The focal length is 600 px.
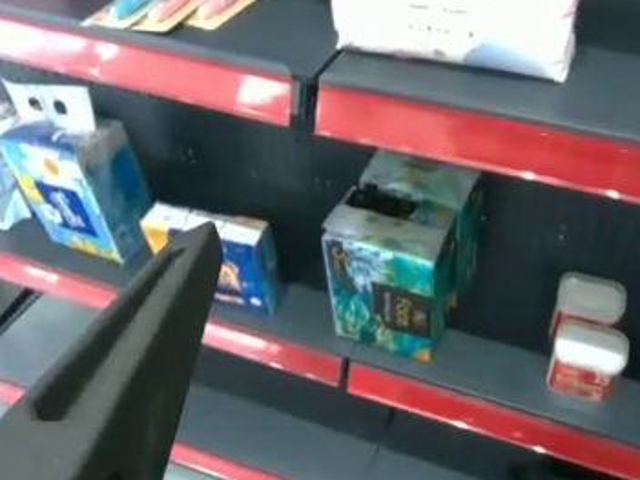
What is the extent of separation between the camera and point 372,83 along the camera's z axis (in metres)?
0.47

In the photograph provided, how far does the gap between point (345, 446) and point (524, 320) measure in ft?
1.35

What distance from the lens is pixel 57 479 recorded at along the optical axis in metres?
0.07

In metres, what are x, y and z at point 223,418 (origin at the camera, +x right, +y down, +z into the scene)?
(-0.167, 0.317, 1.060)

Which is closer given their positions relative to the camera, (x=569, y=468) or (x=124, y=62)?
(x=124, y=62)

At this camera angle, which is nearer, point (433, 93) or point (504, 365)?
point (433, 93)

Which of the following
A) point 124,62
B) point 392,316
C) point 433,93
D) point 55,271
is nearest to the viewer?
point 433,93

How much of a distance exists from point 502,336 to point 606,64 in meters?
0.39

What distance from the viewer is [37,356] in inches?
47.07

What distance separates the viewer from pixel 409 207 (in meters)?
0.66

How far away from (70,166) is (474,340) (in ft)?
1.81

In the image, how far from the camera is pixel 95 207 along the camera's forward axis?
812mm

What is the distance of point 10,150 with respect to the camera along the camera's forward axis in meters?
0.82

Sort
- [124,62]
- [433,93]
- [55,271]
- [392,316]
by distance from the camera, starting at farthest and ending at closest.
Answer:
[55,271] → [392,316] → [124,62] → [433,93]

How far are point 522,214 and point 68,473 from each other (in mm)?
790

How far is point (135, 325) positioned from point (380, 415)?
999 mm

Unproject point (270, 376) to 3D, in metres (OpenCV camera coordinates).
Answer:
(-0.089, 0.258, 1.117)

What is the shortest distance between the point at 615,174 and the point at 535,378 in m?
0.37

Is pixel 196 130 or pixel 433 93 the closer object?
pixel 433 93

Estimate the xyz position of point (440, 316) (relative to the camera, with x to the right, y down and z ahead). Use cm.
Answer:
(14.6, 9.4, 70.1)

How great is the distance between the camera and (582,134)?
41.1 cm

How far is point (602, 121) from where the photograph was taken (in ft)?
1.37

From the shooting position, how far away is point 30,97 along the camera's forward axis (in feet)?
2.71
